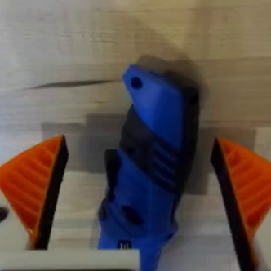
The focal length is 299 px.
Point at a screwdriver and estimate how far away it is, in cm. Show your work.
Pixel: (150, 158)
Edge pixels: (104, 159), (188, 178)
Size in the image = √((188 - 104)² + (178 - 159)²) = 86 px
Real size ≈ 5.4 cm
Distance from the camera = focal length × real size / size in the image = 299 × 5.4 / 86 = 18.8 cm
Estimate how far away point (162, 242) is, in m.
0.216
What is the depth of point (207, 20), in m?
0.178
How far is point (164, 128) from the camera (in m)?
0.168
